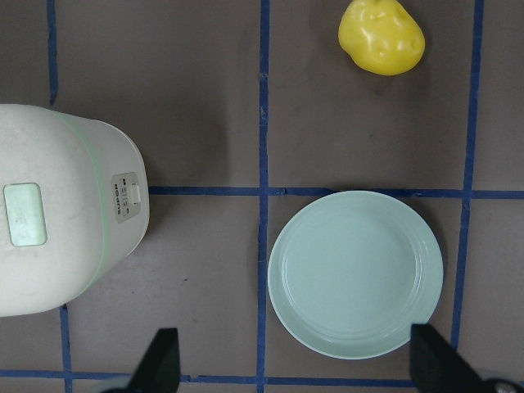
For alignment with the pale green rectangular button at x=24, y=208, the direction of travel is left.
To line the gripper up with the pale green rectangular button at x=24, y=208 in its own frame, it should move 0.182 m left and 0.040 m up.
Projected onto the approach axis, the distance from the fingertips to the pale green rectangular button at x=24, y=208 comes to 0.112 m.
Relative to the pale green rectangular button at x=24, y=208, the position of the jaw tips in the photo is lower.
